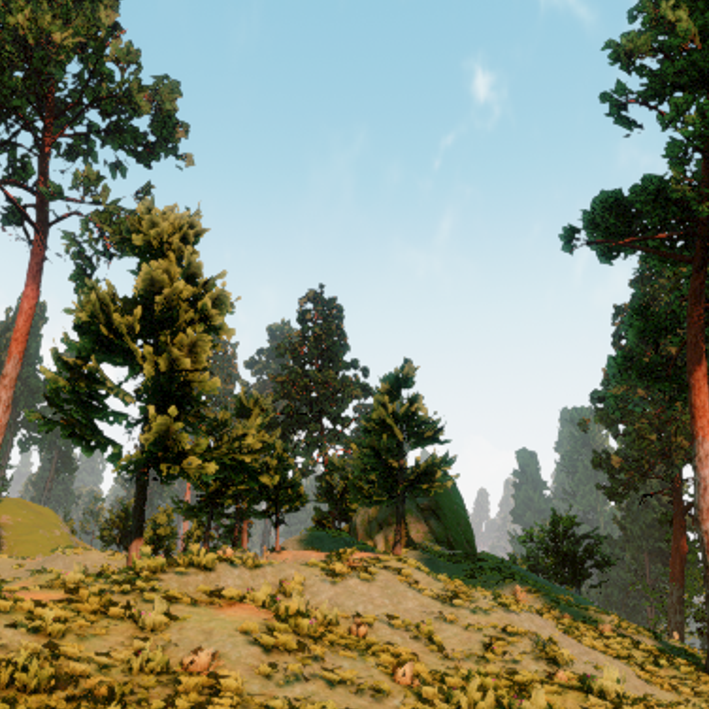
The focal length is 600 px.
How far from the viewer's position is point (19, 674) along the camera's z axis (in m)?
5.84

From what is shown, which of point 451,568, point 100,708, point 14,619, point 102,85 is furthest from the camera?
point 102,85

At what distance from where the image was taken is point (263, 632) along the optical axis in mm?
8226

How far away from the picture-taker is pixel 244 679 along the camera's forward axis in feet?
22.7

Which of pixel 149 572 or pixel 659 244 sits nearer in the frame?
pixel 149 572

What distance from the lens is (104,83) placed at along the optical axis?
158 feet

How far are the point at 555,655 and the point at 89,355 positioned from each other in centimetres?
1322

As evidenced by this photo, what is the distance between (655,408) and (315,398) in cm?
3016

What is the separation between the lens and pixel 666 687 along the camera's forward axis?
13.5 meters

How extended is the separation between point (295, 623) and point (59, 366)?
9.85 meters

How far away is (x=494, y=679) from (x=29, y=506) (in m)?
41.4

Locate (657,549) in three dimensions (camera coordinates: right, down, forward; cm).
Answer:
(3656, 2456, 7709)

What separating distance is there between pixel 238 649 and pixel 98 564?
23090mm

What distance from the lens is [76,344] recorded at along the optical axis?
14.9 metres

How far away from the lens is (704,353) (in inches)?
734

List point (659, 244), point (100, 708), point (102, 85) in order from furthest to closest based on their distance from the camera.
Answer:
1. point (102, 85)
2. point (659, 244)
3. point (100, 708)

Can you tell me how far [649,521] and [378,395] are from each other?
72684mm

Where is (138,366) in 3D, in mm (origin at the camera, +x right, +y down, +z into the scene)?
(-5885, 368, 15765)

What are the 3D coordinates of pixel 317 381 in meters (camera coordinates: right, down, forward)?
(-3.32, 2.50, 49.86)

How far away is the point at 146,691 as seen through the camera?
6475mm

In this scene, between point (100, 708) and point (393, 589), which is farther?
point (393, 589)

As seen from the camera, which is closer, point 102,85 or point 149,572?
point 149,572

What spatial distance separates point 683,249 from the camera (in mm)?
22459
